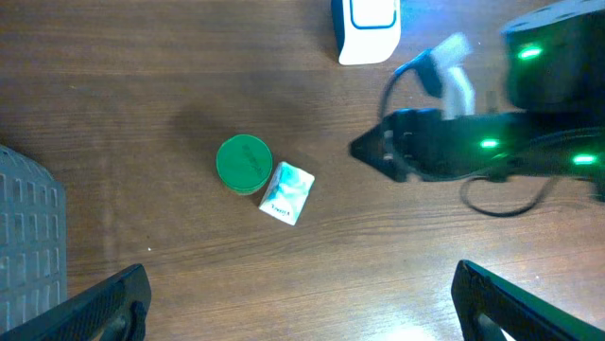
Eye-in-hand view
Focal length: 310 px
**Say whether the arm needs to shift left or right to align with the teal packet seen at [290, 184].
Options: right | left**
left

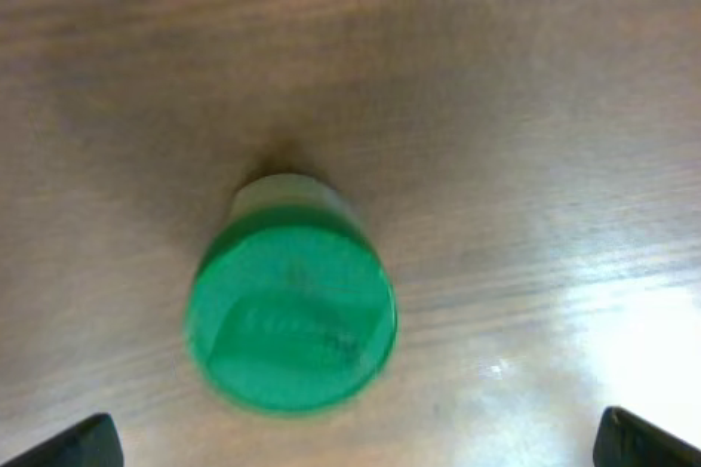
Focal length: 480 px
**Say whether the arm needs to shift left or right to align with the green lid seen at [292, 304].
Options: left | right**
left

